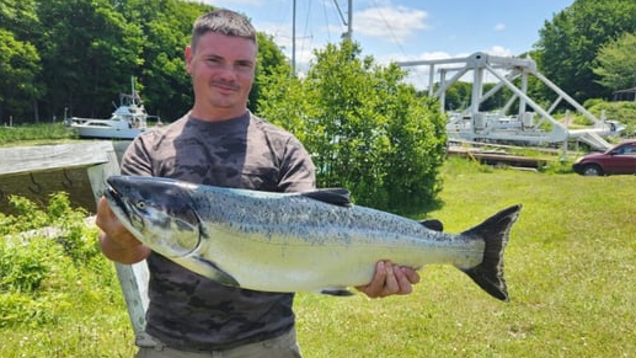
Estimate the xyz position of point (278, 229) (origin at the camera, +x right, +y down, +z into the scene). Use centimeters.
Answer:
(-19, 24, 214)

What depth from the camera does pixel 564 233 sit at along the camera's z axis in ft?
35.2

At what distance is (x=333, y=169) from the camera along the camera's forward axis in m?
14.2

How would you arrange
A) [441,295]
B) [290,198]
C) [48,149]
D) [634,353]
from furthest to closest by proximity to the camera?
1. [441,295]
2. [634,353]
3. [48,149]
4. [290,198]

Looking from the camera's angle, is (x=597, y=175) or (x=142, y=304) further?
(x=597, y=175)

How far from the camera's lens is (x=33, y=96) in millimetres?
51021

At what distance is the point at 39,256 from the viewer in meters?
7.28

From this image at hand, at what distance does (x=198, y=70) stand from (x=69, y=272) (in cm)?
636

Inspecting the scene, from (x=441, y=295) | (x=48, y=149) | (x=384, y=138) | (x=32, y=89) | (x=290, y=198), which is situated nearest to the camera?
(x=290, y=198)

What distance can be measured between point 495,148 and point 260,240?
31.0 metres

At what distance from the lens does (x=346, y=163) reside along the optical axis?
46.4 feet

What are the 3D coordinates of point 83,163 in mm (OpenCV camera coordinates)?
(-1824, -123, 3572)

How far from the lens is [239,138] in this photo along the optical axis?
2.56 metres

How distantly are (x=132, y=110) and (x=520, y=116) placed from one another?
118ft

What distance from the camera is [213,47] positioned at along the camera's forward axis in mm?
2511

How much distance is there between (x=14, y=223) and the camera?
1074cm

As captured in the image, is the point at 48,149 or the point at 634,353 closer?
the point at 48,149

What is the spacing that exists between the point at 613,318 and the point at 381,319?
331 cm

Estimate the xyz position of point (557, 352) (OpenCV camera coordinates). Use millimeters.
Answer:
(2995, 2165, 5509)

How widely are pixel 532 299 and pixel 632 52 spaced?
7775cm

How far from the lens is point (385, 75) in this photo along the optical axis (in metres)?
15.2

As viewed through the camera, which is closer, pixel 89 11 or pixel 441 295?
pixel 441 295

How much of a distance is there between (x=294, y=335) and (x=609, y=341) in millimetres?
5145
